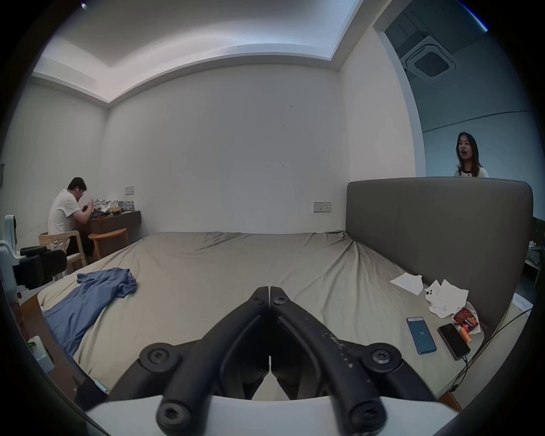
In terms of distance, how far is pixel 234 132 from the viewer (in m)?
1.356

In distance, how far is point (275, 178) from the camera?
143.7cm

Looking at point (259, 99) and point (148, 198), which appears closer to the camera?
point (259, 99)

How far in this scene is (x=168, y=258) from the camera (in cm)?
86.6

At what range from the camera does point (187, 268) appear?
0.775 meters

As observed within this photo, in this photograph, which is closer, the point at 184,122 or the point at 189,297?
the point at 189,297

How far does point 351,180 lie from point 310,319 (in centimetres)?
160.3

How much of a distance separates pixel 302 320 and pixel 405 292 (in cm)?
74.6

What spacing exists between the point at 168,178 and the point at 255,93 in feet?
4.063

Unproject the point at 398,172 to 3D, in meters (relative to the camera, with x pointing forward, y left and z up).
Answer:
(0.776, -0.785, 0.286)

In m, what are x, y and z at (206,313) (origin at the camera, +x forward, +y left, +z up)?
(0.462, 0.228, -0.328)

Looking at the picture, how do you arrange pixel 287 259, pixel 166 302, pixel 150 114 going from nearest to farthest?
1. pixel 166 302
2. pixel 287 259
3. pixel 150 114

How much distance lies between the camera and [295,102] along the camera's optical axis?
131.5 centimetres

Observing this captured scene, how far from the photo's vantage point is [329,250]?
1051mm

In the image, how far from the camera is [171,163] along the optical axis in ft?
4.533

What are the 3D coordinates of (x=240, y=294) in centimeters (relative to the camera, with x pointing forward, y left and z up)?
(59.3, 12.9, -30.5)

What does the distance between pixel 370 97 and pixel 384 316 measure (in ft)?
4.740

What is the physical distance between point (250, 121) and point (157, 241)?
4.531ft

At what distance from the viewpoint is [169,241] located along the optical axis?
1200 millimetres

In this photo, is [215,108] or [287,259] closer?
[287,259]

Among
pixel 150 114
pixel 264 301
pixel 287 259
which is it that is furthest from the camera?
pixel 150 114

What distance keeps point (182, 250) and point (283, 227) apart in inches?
35.44

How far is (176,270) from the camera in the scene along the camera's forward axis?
0.739 m
